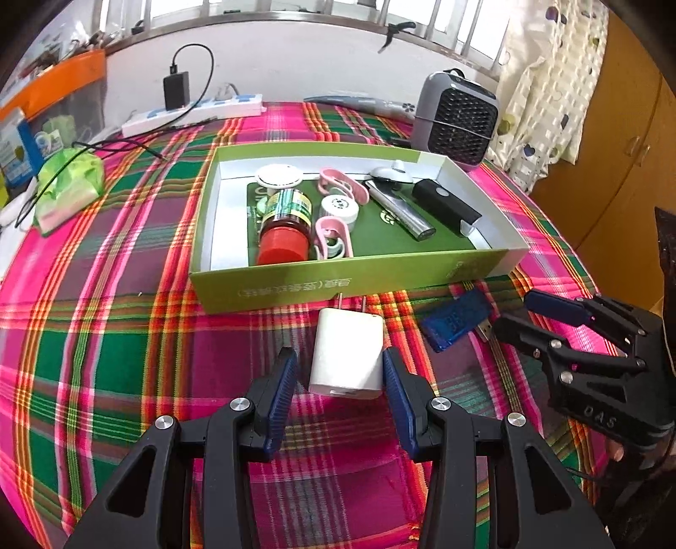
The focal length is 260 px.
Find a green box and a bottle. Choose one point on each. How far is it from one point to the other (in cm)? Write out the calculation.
Green box: at (240, 286), depth: about 11.8 cm
Bottle: at (287, 220), depth: about 13.8 cm
Gap in the image plane: about 4.1 cm
Depth gap = 13.8 - 11.8 = 2.0 cm
Total distance = sqrt(gap in the image plane^2 + depth gap^2) = sqrt(4.1^2 + 2.0^2) = 4.6 cm
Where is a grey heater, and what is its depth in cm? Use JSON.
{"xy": [456, 113], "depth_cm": 24.1}
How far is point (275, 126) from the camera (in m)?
0.314
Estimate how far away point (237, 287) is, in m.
0.118
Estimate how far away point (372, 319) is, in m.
0.126
